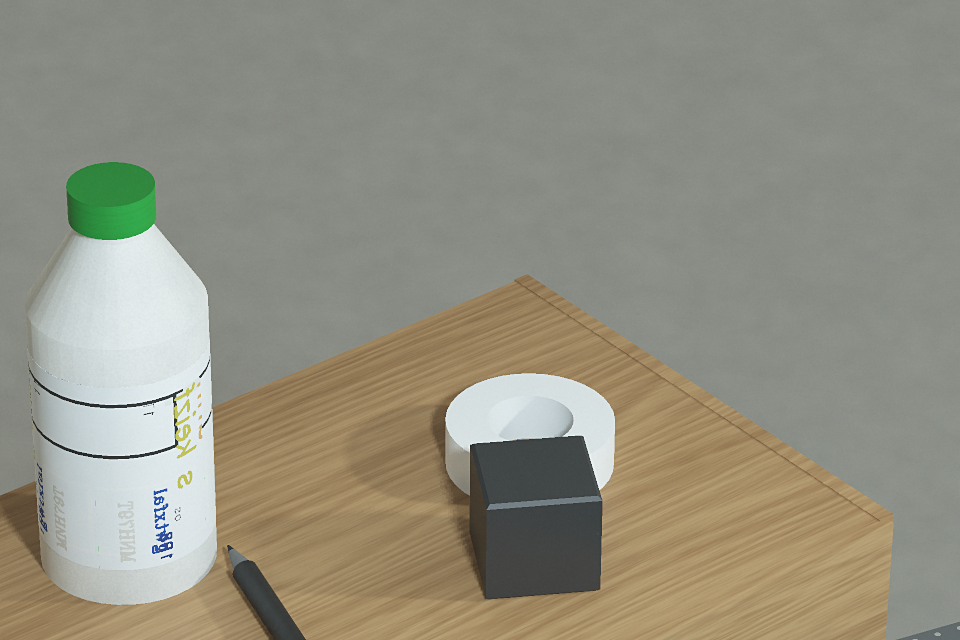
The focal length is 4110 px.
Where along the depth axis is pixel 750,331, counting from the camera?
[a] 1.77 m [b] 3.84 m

[b] 3.84 m

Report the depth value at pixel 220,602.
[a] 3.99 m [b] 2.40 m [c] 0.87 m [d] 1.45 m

[d] 1.45 m

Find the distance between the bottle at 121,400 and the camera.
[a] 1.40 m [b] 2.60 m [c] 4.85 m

[a] 1.40 m

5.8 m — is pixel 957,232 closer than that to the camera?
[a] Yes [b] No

[a] Yes

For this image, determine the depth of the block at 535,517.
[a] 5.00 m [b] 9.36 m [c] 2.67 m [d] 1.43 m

[d] 1.43 m

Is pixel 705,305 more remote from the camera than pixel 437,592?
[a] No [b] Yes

[b] Yes

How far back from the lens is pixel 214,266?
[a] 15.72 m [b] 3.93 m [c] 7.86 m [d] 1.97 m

[b] 3.93 m

